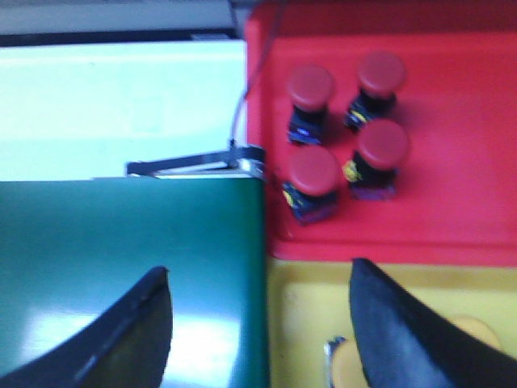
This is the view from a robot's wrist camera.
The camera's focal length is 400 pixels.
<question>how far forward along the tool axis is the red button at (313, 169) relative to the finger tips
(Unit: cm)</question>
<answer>17.0</answer>
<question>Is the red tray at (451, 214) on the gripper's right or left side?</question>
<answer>right</answer>
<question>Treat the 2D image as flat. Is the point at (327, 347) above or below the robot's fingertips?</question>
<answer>Below</answer>
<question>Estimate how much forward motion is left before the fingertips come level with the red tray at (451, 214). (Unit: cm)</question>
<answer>21.5</answer>
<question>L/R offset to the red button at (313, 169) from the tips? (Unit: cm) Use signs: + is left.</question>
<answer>-3.6</answer>
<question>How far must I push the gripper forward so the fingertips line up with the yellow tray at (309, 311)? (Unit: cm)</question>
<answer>16.7</answer>
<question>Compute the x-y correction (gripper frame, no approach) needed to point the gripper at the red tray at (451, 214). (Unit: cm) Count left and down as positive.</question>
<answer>[-16.2, 7.3]</answer>
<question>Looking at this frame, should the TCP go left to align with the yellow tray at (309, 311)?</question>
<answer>No</answer>
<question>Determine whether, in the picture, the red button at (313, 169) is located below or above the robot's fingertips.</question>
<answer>Above</answer>
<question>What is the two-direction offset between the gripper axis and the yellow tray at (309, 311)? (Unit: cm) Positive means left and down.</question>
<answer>[-3.9, 13.7]</answer>
